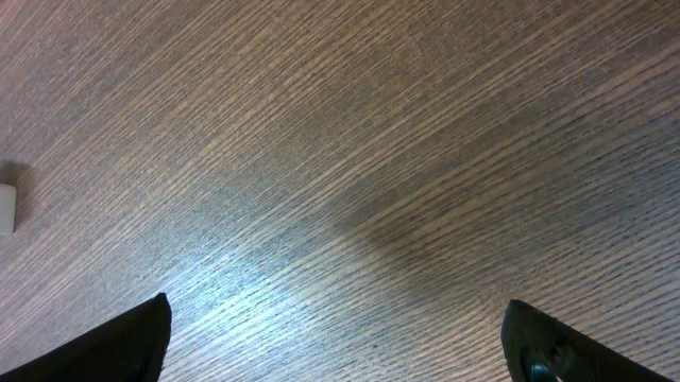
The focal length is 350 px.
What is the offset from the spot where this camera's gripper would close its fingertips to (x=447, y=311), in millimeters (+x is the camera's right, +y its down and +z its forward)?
(43, 12, 38)

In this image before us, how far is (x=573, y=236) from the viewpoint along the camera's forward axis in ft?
0.39

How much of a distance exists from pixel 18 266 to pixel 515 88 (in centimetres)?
28.8

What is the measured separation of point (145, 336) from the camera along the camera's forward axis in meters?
0.08

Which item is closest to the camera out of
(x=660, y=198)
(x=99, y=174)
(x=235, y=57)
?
(x=660, y=198)

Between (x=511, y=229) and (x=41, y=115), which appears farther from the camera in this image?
(x=41, y=115)

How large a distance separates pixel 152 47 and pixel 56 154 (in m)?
0.09

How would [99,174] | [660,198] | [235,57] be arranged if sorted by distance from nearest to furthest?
1. [660,198]
2. [235,57]
3. [99,174]

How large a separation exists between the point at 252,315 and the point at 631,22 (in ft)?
0.60

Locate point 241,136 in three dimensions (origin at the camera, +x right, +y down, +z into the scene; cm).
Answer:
(-4.4, -2.5, 16.0)

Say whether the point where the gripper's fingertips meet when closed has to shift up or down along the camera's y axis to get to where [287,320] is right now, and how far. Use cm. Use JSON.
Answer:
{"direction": "down", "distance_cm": 2.4}

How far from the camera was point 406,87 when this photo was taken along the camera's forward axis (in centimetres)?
13.7

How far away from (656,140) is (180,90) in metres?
0.20

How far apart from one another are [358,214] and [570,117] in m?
0.08

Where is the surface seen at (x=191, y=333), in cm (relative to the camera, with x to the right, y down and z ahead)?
(-7.2, 7.1, 17.0)

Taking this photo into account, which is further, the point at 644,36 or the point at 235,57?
the point at 235,57

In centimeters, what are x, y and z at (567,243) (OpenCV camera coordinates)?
(8.1, 1.9, 12.0)

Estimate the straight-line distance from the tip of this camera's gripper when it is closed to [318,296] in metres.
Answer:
0.06

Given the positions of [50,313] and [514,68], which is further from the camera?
[50,313]

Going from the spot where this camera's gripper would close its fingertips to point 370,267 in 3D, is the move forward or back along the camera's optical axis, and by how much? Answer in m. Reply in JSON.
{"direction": "forward", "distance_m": 0.047}

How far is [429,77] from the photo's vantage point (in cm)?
13.4

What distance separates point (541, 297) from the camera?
0.403ft

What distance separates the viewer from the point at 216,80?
164 mm

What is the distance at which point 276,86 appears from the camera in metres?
0.15

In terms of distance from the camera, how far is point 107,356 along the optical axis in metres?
0.07

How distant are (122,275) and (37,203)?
0.254 feet

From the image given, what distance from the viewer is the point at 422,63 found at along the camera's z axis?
5.31 inches
